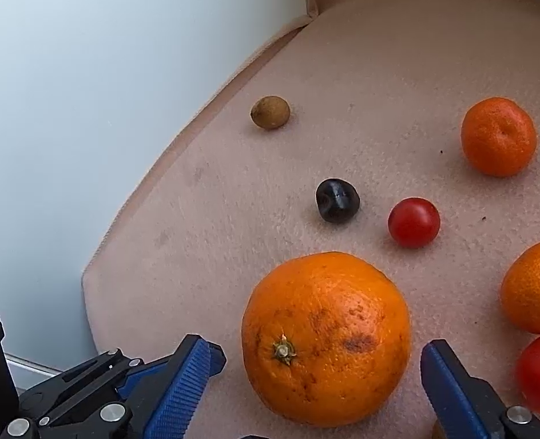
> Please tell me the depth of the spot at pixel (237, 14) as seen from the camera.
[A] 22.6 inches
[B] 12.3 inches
B
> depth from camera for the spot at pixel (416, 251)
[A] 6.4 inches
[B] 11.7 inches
A
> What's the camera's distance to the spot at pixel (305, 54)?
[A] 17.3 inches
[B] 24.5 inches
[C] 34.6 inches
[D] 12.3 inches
D
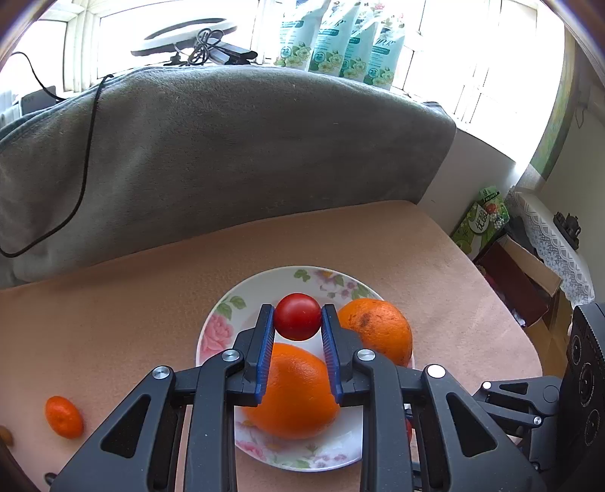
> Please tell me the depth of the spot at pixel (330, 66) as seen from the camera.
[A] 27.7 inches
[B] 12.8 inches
B
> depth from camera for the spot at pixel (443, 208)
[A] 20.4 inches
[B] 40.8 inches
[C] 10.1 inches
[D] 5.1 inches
A
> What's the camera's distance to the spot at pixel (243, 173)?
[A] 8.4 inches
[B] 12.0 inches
A
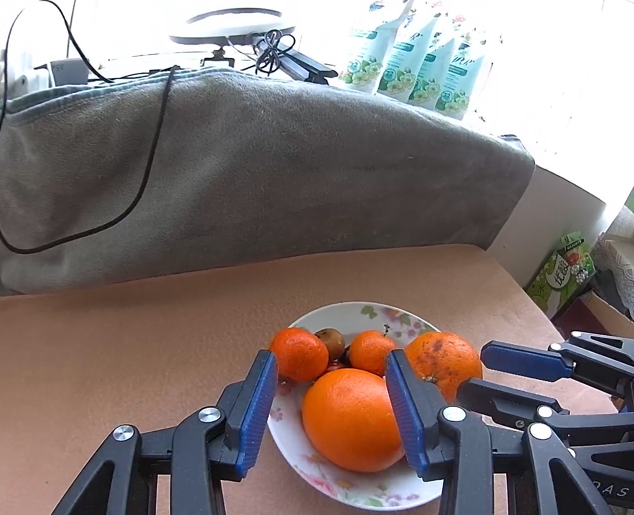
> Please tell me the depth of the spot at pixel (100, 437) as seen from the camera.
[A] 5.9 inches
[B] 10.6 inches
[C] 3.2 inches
A
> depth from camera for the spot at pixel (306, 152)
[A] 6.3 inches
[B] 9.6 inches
B
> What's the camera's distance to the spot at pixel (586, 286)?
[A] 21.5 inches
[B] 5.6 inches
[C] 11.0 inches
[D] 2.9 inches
A
